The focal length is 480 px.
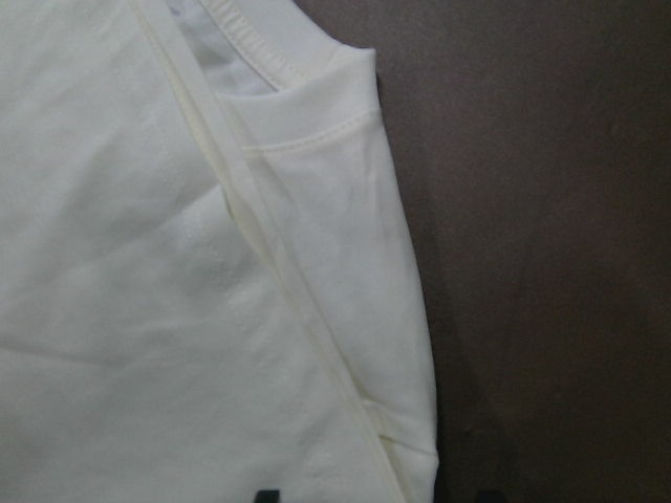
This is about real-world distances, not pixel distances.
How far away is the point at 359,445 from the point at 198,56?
156 millimetres

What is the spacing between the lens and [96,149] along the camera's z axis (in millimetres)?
192

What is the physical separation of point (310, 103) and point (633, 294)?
0.126m

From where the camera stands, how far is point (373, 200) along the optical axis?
17.1 centimetres

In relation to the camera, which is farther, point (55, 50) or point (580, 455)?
point (55, 50)

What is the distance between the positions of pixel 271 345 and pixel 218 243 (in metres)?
0.042

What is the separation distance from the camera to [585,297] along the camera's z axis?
6.09 inches

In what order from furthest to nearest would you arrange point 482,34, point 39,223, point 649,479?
1. point 39,223
2. point 482,34
3. point 649,479

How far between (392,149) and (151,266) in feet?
0.326

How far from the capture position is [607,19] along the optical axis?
0.164 m

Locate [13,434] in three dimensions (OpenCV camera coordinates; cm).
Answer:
(-12.2, 7.0, 18.2)

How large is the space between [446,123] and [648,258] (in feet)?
0.257

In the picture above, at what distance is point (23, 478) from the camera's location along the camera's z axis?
0.587 ft

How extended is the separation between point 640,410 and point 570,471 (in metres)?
0.028

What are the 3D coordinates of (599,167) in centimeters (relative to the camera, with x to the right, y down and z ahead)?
(8.6, -2.7, 15.9)

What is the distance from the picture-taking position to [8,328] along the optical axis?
189 mm

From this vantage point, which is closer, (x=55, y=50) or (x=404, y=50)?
(x=404, y=50)

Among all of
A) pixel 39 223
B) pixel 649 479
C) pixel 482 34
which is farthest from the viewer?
pixel 39 223

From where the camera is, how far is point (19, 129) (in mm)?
199

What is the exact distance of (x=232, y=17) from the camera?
188mm

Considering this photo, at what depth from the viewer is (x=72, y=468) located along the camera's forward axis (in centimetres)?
17.6

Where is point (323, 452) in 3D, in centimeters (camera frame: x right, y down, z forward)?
(-0.4, 6.7, 16.1)

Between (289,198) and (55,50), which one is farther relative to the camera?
(55,50)
